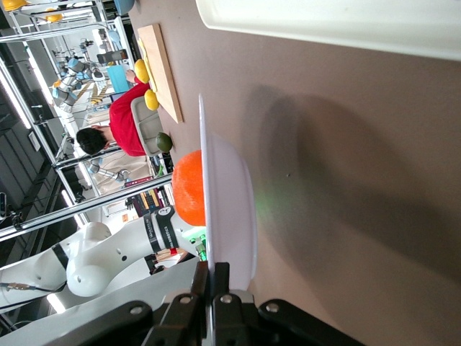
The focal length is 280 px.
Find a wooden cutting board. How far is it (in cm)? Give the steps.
Location: (151, 37)
Edges: (148, 26), (170, 115)
Apparent size = √((170 − 148)² + (115 − 26)²) = 92 px
Physical size ≈ 23.6 cm
Distance = focal length × physical size ÷ apparent size = 280 × 23.6 ÷ 92 = 71.8 cm
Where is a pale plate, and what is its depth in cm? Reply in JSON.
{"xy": [227, 187], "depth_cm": 17.8}
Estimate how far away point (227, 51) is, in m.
0.327
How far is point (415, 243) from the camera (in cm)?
16.3
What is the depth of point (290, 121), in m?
0.249
